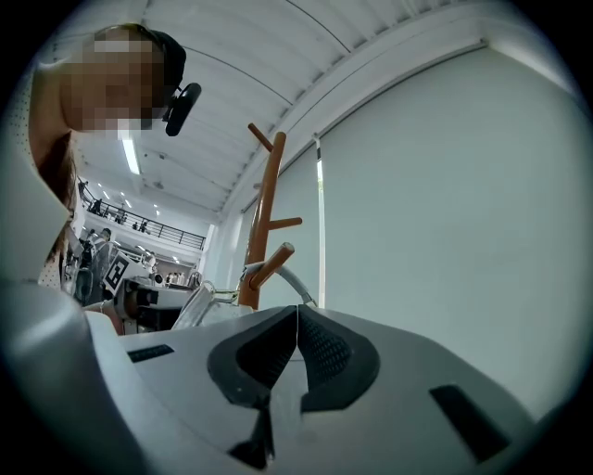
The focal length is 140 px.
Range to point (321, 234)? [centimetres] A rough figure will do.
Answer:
The depth is 84 centimetres.
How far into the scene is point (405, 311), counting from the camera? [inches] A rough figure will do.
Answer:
Around 15 inches.
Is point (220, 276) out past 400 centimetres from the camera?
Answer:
No.
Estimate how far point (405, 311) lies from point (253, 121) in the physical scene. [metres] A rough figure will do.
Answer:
About 2.13 metres.
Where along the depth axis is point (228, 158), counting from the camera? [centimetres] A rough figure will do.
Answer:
It's about 190 centimetres away.
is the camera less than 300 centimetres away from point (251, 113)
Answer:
Yes.
